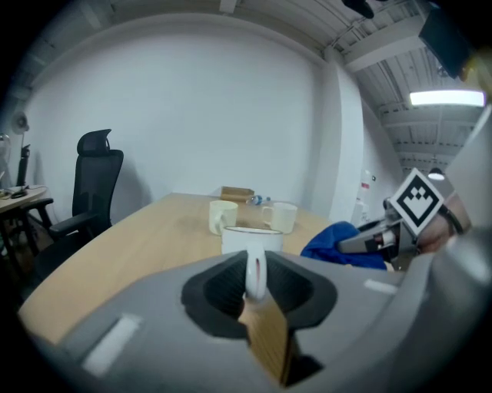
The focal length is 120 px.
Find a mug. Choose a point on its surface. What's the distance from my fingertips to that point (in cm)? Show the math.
Where the fingertips would meet: at (257, 248), depth ≈ 11.0 cm
Mug: at (223, 213), depth ≈ 30.9 cm
Ahead = object depth − fingertip depth = 30.9 − 11.0 = 19.9 cm
Right of the fingertips ≈ -7.9 cm
Down from the fingertips ≈ -0.4 cm
Distance = √(ahead² + right² + down²) = √(19.9² + (-7.9)² + (-0.4)²) = 21.4 cm
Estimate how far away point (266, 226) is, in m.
0.44
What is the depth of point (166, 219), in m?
0.36
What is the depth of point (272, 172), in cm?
91.9
